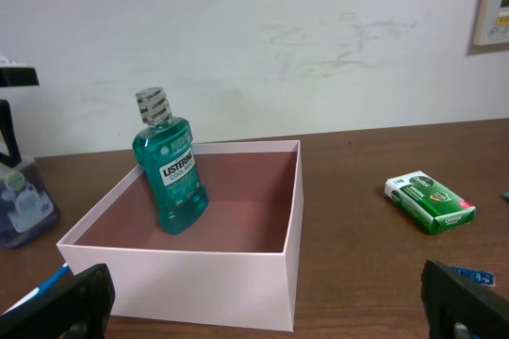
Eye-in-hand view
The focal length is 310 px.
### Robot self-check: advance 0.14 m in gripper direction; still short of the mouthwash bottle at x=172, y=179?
yes

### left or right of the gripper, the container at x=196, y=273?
Easy: left.

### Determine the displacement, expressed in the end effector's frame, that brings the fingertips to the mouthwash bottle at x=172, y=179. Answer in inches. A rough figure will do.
Go 4 in left, 4 in down and 10 in forward.

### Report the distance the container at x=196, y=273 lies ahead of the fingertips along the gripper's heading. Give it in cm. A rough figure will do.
About 11 cm along the axis.

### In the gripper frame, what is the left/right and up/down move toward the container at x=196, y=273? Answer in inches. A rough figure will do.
Aligning the claw with the container at x=196, y=273 in the gripper frame takes 2 in left and 4 in down.

